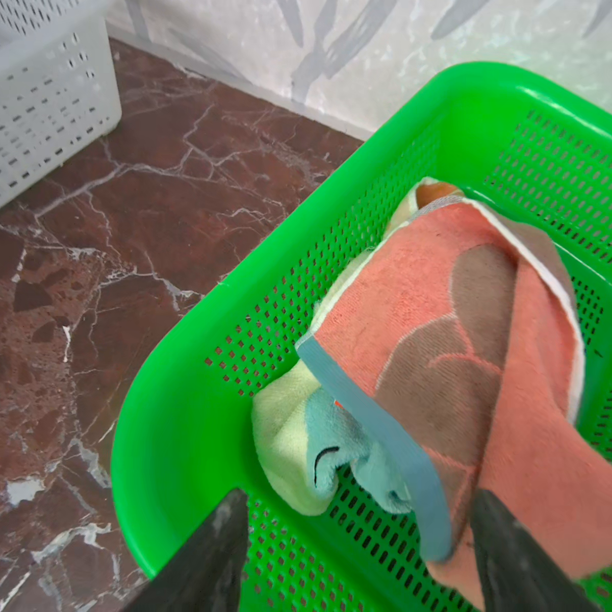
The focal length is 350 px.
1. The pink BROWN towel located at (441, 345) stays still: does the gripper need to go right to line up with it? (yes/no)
Yes.
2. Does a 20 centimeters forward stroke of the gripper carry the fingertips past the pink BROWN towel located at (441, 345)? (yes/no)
Yes.
